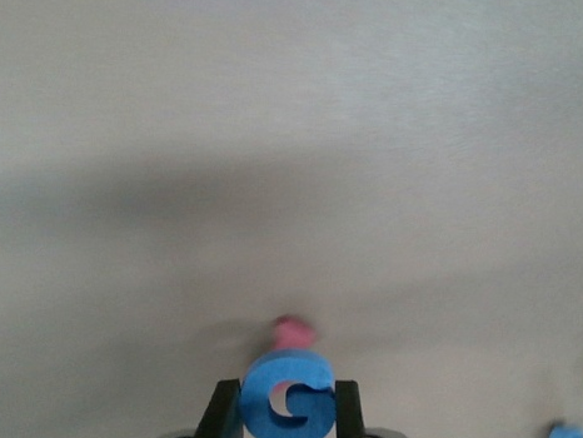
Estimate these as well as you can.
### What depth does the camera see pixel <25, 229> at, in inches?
7.6 in

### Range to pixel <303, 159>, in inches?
7.4 in

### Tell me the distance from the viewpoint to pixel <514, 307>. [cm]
19.6 cm

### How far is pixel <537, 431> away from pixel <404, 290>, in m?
0.090 m

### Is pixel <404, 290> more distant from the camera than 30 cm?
no

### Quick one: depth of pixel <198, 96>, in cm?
18.5 cm

